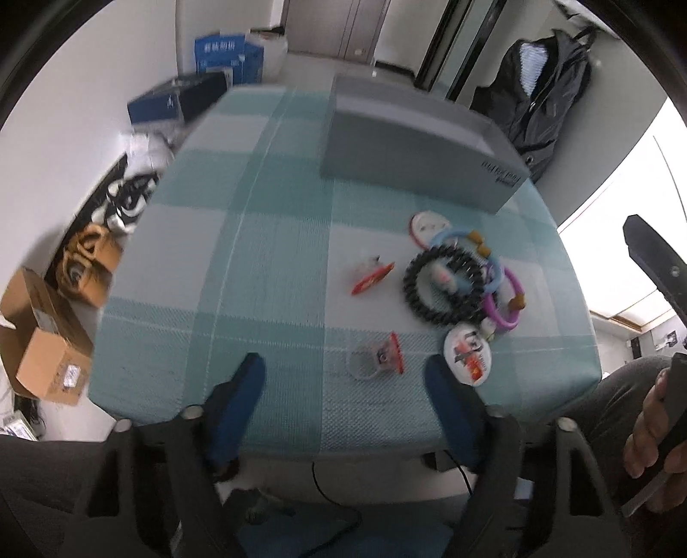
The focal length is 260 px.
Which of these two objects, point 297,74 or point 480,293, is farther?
point 297,74

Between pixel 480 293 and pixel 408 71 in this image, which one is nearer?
pixel 480 293

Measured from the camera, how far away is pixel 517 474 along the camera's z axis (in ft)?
0.145

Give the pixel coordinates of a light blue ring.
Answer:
(464, 238)

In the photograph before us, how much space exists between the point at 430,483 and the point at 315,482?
258 millimetres

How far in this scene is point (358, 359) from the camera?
143mm

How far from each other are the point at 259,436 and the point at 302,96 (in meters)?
0.354

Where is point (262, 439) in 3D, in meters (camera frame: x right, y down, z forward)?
(-0.040, 0.074, 0.114)

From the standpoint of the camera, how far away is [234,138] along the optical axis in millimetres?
203

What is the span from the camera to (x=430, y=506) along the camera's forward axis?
0.421m

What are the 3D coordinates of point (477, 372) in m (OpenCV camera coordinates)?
(0.086, 0.051, 0.148)

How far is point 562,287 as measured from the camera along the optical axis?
0.696 feet

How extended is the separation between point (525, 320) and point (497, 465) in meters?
0.175

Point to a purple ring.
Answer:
(507, 302)

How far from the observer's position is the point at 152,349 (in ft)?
0.382

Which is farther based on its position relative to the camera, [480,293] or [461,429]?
[480,293]

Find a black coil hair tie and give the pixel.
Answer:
(445, 285)

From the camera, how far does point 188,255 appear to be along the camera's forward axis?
146 millimetres

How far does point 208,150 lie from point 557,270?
0.374 m

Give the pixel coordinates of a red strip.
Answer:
(400, 357)

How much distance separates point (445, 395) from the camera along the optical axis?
0.088 meters

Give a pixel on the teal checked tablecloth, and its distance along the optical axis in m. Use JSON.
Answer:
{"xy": [258, 257], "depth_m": 0.157}
